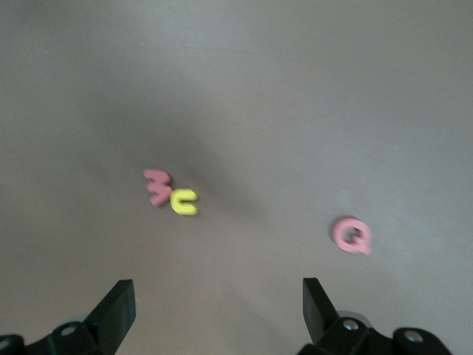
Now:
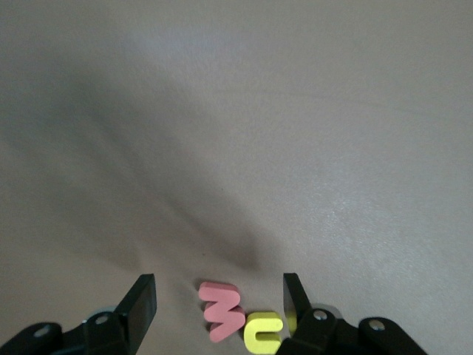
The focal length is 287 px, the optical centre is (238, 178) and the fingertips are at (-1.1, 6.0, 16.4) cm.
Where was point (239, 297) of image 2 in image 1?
[169, 178]
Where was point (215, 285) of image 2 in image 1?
[154, 170]
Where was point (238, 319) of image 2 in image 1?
[168, 191]
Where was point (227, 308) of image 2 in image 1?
[161, 184]
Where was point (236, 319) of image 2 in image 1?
[167, 191]
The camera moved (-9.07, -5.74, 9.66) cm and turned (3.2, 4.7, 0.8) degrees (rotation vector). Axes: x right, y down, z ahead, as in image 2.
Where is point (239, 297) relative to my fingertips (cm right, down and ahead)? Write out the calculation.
Match in image 1: (169, 178)
Lens distortion: small
Corrected for the turn = (169, 178) rotated by (-3.2, -4.7, -0.8) degrees = (144, 195)
Parallax in y = 195 - 297 = -102 px
Pixels from centre = 195 - 178 = 17 px
Depth = (focal length * move down - pixels from centre * move ahead) / parallax = (287 * (-5.74) - 17 * 9.66) / (-102) = (-1647.38 - 164.22) / (-102) = -1811.6 / (-102) = 17.8 cm
Right of the camera = (x - centre x) * depth / focal length = (239 - 238) * 17.8 / 287 = 0.1 cm
Down from the camera = (y - centre y) * depth / focal length = (297 - 178) * 17.8 / 287 = 7.4 cm
From the fingertips = (right, down, depth) - fingertips = (0.1, 7.4, 17.8) - (-1.1, 6.0, 16.4) = (1.2, 1.4, 1.4) cm
Is that point where the fingertips would close? maybe
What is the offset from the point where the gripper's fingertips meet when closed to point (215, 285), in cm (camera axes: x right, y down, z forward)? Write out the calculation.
Match in image 1: (154, 170)
Lens distortion: small
Corrected for the turn = (154, 170) rotated by (-3.2, -4.7, -0.8) degrees = (128, 187)
Parallax in y = 187 - 285 = -98 px
Pixels from centre = 187 - 178 = 9 px
Depth = (focal length * move down - pixels from centre * move ahead) / parallax = (287 * (-5.74) - 9 * 9.66) / (-98) = (-1647.38 - 86.94) / (-98) = -1734.32 / (-98) = 17.7 cm
Right of the camera = (x - centre x) * depth / focal length = (215 - 238) * 17.7 / 287 = -1.4 cm
Down from the camera = (y - centre y) * depth / focal length = (285 - 178) * 17.7 / 287 = 6.6 cm
From the fingertips = (right, down, depth) - fingertips = (-1.4, 6.6, 17.7) - (-1.1, 6.0, 16.4) = (-0.3, 0.6, 1.3) cm
Is that point where the fingertips would close? maybe
